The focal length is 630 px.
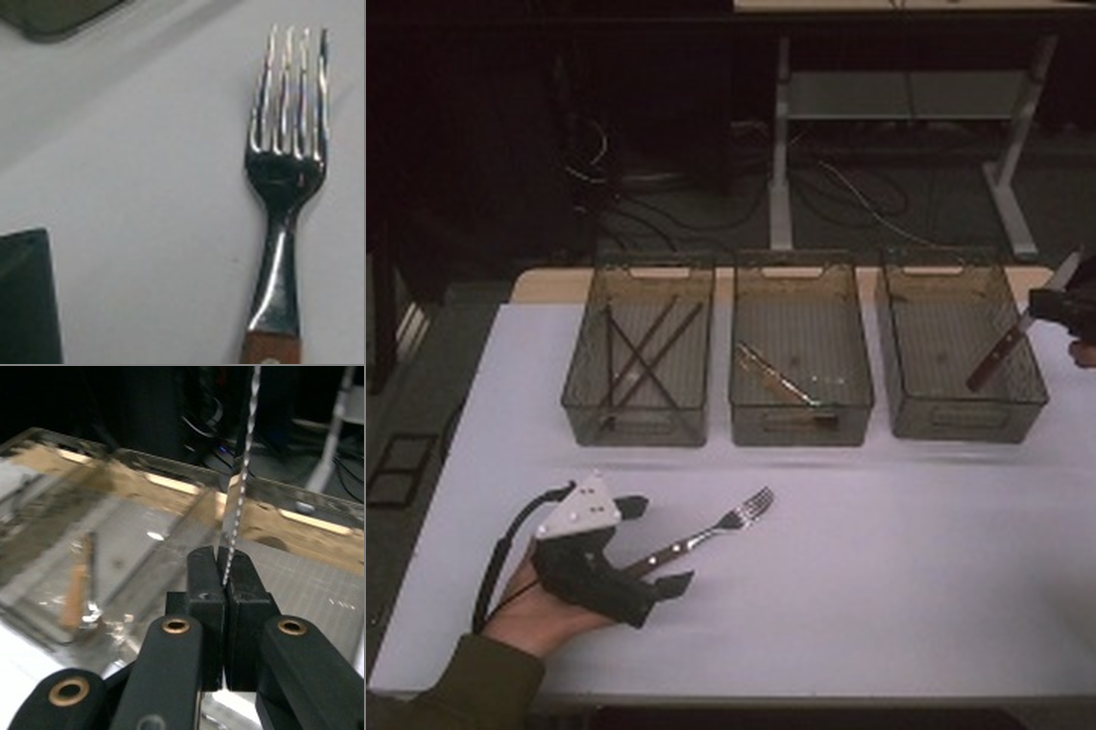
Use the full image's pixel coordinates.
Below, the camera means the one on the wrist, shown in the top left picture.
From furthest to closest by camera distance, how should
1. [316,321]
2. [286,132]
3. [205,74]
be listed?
[205,74] → [286,132] → [316,321]

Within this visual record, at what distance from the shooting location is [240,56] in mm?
222

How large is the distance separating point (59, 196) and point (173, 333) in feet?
0.18

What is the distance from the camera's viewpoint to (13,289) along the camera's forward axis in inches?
3.17

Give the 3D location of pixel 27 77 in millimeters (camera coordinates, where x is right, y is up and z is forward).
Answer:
(-48, 33, 216)

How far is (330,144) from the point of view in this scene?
0.626 feet

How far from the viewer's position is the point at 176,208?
17.5 cm

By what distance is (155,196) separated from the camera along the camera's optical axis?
0.18m

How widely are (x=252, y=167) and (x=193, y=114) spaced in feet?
0.10

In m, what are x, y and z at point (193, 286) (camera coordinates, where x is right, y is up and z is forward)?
(0.003, -0.026, 0.157)

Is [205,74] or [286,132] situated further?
[205,74]

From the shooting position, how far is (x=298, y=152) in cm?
18.4

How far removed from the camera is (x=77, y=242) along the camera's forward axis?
0.17m

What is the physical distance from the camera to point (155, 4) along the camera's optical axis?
9.63 inches

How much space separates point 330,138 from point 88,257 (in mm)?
81

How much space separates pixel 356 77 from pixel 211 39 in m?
0.05
